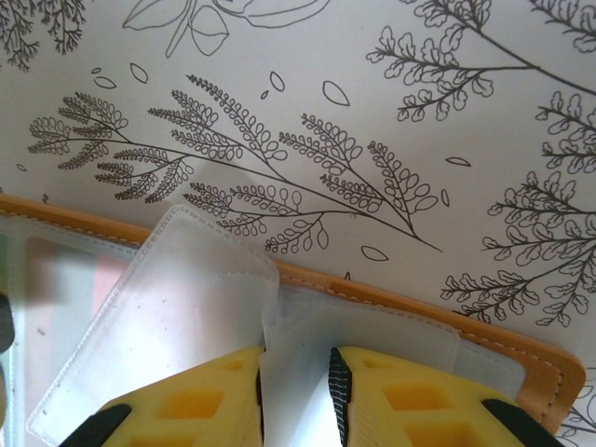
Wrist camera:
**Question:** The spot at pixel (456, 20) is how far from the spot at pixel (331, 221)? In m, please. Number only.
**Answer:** 0.047

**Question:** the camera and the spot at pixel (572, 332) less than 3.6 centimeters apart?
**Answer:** no

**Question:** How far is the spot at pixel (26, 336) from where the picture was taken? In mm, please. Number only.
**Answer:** 116

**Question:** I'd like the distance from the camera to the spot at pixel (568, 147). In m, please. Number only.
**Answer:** 0.070

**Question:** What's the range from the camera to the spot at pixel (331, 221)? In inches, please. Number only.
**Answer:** 3.4

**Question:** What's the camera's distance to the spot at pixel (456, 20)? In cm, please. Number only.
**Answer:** 6.8

